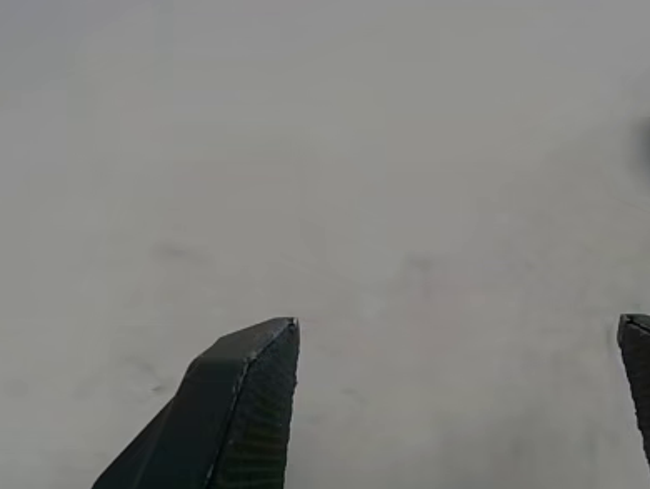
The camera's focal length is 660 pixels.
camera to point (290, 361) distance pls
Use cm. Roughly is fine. Relative to the camera, point (290, 361) sits at a depth of 10 cm.
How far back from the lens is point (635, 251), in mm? Along the camera's viewing axis, point (635, 251) is 194 mm out.
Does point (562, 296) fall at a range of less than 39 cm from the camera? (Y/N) Y
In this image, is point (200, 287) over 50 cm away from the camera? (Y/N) N
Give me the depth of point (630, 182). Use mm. The distance between the lens and point (630, 182) is 219 mm.
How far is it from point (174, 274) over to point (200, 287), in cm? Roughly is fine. The straight-line distance between point (174, 274) and point (200, 287) is 1 cm.
